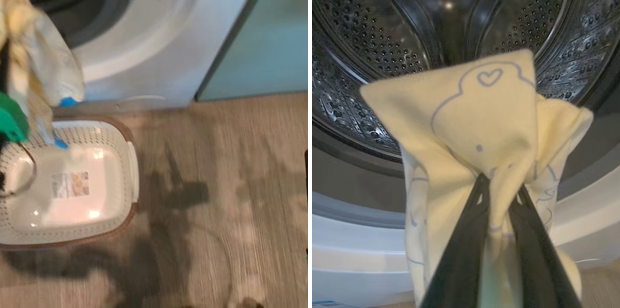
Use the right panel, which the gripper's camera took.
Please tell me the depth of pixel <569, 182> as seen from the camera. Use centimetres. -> 18.0 cm.
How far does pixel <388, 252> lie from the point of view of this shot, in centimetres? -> 26.1 cm.
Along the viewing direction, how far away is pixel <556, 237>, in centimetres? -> 25.2 cm.
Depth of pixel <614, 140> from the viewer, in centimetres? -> 15.2 cm.
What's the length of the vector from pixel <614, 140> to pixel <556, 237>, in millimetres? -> 155 mm.
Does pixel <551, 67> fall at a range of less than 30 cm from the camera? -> No.
